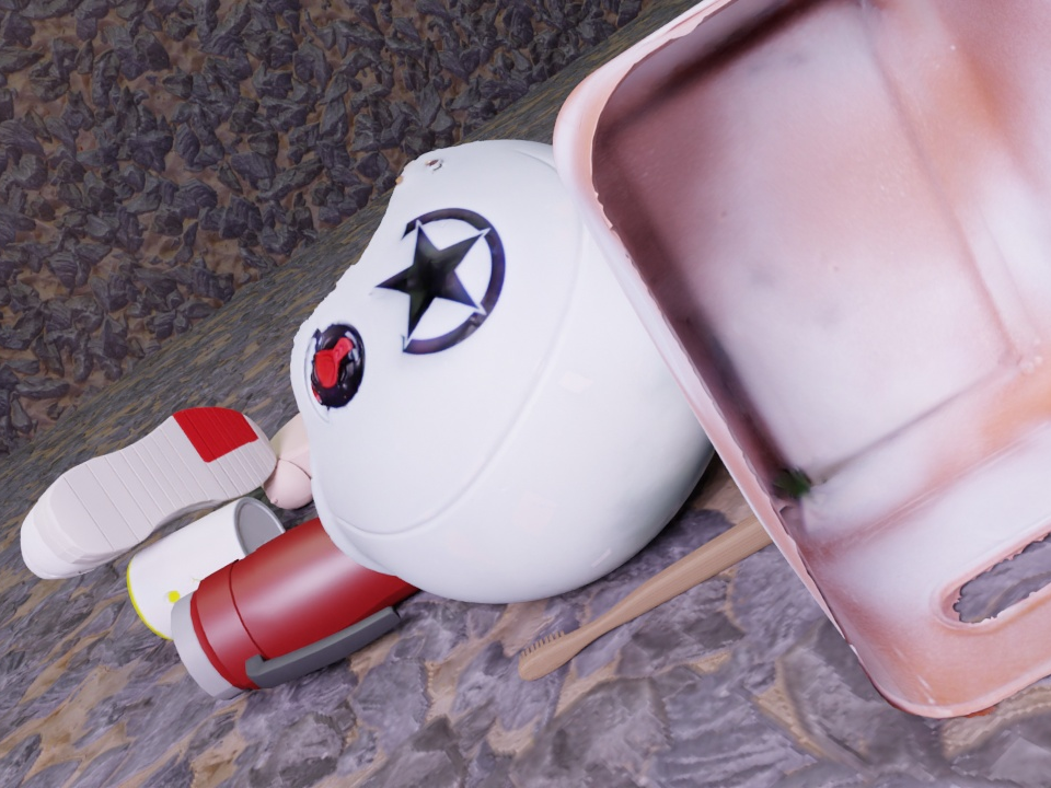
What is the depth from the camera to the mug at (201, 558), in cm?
81.6
